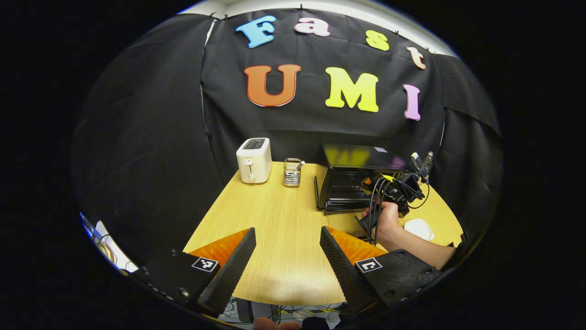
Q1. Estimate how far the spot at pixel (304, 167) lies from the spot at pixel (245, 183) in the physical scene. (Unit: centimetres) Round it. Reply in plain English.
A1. The 3D distance between the spot at pixel (245, 183) and the spot at pixel (304, 167) comes to 30 centimetres.

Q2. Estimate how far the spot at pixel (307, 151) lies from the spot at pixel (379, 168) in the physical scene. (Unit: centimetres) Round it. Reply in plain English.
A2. The 3D distance between the spot at pixel (379, 168) and the spot at pixel (307, 151) comes to 51 centimetres.

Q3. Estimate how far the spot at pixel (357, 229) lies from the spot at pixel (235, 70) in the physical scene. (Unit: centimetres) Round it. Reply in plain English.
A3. The 3D distance between the spot at pixel (235, 70) and the spot at pixel (357, 229) comes to 98 centimetres.

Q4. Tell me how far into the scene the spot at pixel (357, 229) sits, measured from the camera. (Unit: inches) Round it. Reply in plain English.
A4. From the lens, the spot at pixel (357, 229) is about 15 inches away.

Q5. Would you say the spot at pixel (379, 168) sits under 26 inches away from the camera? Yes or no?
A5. yes

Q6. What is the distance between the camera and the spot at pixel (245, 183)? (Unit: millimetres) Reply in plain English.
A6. The camera is separated from the spot at pixel (245, 183) by 588 millimetres.

